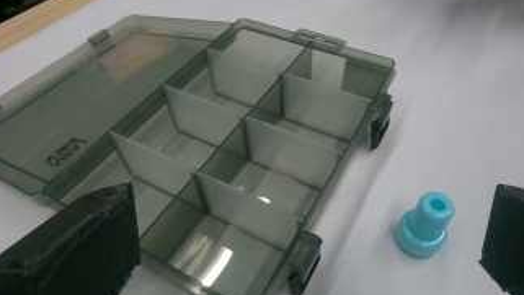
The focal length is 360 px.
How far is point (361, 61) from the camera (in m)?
0.26
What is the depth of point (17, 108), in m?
0.28
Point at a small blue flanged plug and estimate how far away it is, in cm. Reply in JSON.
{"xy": [421, 228], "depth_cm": 18.6}
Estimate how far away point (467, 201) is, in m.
0.23
